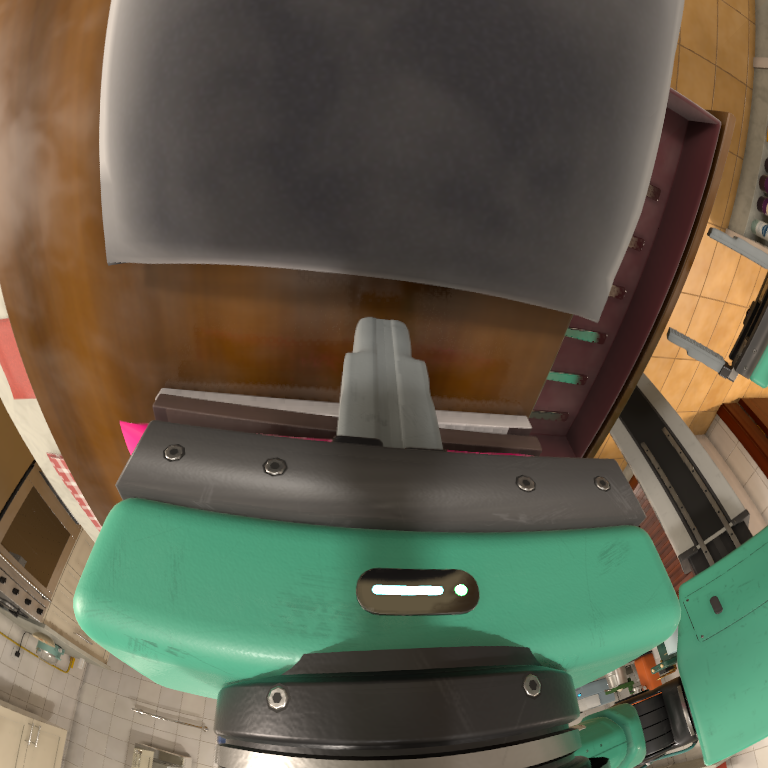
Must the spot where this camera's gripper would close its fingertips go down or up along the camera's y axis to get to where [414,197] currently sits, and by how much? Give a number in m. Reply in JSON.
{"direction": "up", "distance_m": 0.031}

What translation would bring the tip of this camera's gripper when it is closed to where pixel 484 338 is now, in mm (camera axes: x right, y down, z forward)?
(49, -3, 15)

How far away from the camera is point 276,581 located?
2.04 inches

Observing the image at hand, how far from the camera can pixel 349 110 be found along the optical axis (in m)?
0.082

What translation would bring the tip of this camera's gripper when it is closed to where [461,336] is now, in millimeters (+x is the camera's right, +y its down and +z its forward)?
(37, -3, 14)

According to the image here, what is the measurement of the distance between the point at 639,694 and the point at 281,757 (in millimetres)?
688

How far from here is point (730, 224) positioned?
1.078 meters

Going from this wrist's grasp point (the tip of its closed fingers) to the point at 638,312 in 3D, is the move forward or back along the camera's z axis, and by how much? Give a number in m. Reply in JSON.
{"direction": "forward", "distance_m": 0.177}

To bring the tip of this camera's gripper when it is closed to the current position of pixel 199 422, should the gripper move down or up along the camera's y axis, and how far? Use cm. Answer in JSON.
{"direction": "down", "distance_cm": 3.7}

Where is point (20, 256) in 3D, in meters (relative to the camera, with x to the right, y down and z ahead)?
(-0.191, -0.067, 0.137)

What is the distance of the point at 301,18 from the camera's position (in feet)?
0.216

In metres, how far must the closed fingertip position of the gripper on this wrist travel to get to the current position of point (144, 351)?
0.121

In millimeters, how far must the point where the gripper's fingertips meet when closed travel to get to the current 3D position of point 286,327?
44

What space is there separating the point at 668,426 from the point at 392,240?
38.40 inches

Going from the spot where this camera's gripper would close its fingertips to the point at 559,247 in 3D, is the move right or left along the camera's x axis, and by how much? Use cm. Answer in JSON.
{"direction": "right", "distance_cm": 5.6}

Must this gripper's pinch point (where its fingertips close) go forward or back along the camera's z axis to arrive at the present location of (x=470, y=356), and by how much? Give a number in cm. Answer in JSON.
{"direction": "forward", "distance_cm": 2.1}

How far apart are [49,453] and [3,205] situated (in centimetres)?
55.6

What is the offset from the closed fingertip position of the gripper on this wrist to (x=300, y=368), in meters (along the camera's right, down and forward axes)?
(-0.038, 0.011, 0.022)

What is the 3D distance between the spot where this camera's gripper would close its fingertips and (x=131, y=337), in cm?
12.6

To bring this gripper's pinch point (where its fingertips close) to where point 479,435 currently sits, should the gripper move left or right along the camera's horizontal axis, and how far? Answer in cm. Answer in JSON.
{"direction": "right", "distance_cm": 5.0}
